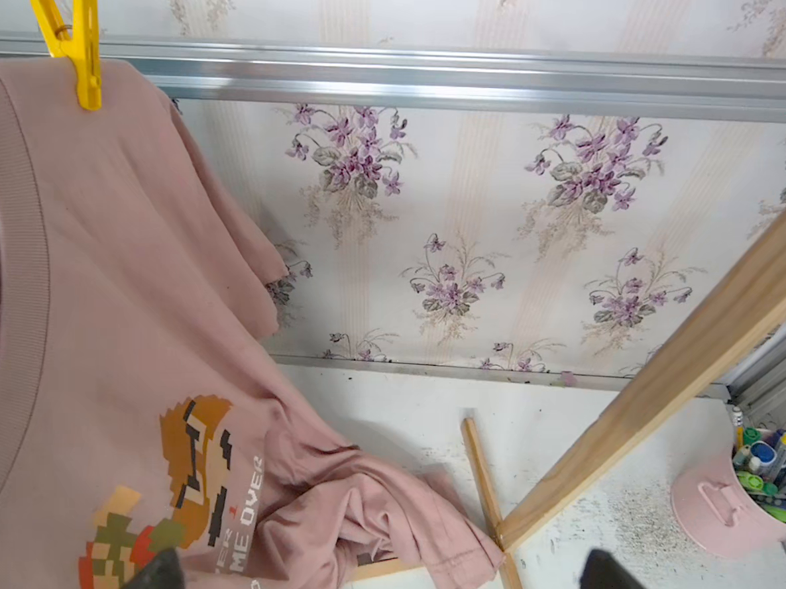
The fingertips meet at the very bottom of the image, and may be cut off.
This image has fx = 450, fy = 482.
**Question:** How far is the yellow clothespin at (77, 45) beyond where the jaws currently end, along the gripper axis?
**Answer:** The yellow clothespin at (77, 45) is 6.7 inches ahead.

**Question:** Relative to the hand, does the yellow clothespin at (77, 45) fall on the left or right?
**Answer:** It's left for the yellow clothespin at (77, 45).

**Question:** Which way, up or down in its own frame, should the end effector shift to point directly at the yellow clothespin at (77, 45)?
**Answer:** Go up.

